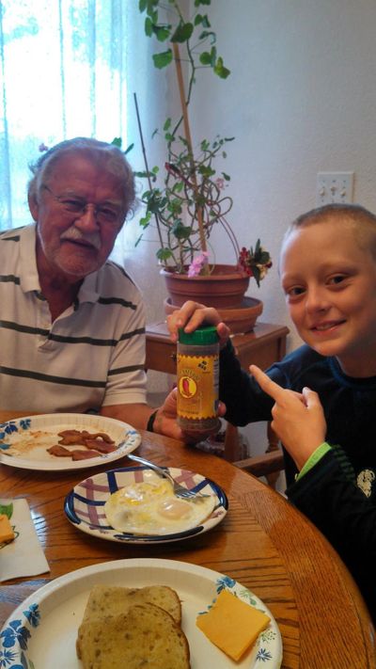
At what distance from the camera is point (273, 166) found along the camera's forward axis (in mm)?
2148

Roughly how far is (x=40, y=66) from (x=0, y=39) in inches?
5.9

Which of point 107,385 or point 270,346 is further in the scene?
point 270,346

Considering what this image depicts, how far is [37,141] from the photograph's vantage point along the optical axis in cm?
192

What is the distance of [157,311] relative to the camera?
98.3 inches

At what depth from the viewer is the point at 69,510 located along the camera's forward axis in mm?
763

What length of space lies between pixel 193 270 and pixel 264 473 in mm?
856

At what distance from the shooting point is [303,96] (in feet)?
6.64

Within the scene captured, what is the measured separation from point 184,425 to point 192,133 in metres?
1.79

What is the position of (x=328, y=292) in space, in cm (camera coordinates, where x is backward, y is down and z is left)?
(-98, -7, -24)

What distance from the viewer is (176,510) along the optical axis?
2.58 feet

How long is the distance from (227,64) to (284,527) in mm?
1948

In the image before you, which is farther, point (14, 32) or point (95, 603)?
point (14, 32)

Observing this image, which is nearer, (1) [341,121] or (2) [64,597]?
(2) [64,597]

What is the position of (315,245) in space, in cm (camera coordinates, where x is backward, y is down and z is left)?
(-99, -15, -22)

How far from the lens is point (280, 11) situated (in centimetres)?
204

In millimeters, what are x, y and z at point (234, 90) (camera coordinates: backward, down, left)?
(-2229, -933, -178)

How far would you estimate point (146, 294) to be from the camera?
2.46 meters

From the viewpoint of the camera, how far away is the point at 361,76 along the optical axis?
1.87 metres

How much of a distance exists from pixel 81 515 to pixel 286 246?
1.92 feet

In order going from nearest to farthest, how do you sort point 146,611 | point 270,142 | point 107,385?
point 146,611 < point 107,385 < point 270,142

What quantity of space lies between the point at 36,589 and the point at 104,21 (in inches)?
78.3

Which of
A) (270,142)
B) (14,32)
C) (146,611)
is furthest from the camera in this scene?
(270,142)
